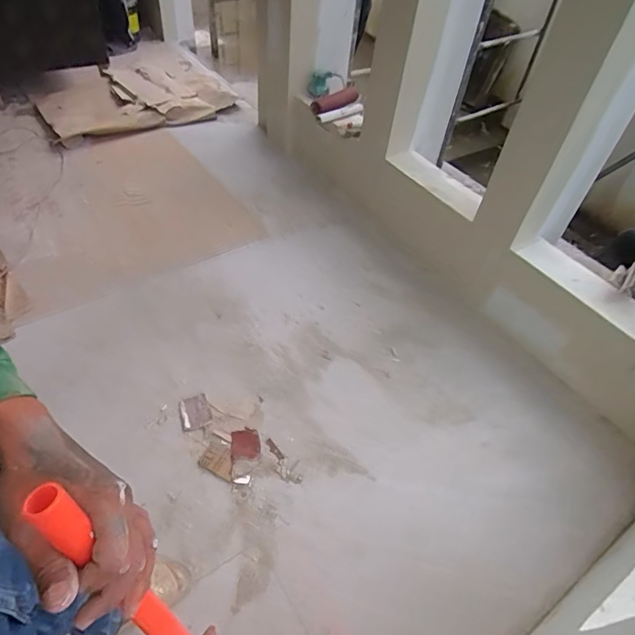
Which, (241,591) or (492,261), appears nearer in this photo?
(241,591)

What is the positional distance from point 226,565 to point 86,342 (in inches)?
39.79

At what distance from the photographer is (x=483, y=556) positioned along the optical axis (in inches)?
52.45

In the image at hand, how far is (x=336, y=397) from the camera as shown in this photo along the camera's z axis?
1660mm

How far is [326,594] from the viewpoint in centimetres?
125.1

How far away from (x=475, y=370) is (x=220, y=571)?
3.712ft

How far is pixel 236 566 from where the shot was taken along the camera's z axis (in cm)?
128.4

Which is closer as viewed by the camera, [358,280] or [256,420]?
[256,420]

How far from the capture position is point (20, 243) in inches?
81.40

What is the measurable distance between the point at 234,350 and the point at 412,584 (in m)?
1.01

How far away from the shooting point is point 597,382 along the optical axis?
161.7 centimetres

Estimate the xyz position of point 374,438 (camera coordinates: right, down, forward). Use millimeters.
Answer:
(195, 411, 1548)

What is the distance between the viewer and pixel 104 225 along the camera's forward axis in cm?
224.2

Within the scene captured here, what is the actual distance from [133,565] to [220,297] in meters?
1.71

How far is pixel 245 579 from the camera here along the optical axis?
49.60 inches

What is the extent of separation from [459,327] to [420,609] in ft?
3.44

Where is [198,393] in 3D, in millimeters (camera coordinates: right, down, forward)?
(-426, 271, 1633)

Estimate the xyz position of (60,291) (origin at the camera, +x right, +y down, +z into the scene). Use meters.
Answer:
(-1.094, -0.110, 1.938)

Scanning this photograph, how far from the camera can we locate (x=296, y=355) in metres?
1.79

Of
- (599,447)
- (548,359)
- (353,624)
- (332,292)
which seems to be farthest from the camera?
(332,292)

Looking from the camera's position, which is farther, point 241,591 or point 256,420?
point 256,420

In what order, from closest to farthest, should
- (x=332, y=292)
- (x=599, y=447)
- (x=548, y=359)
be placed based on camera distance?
(x=599, y=447), (x=548, y=359), (x=332, y=292)

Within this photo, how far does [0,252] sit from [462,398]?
2.05 meters
